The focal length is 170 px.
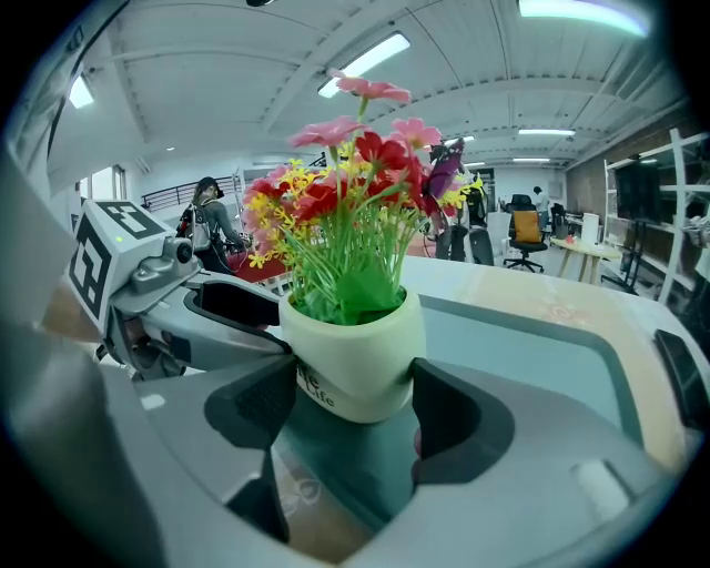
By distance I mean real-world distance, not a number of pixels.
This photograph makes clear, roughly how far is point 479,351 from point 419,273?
0.257 m

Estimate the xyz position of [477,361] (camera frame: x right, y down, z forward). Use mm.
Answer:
(119, 81, 135)

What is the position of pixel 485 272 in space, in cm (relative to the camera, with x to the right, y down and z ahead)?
(29.3, -1.4, 32.7)

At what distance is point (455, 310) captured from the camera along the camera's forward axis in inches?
8.44

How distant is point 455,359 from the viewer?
144mm

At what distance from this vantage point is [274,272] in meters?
1.516

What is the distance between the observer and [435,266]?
412 millimetres

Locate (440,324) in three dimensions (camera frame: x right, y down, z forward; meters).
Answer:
(0.111, 0.060, 0.202)

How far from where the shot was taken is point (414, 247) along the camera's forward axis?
1.680 m

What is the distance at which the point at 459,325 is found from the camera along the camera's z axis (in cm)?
19.1

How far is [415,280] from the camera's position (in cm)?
35.1

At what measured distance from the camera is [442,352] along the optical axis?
0.157 m

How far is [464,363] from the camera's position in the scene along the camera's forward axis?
13.9 cm
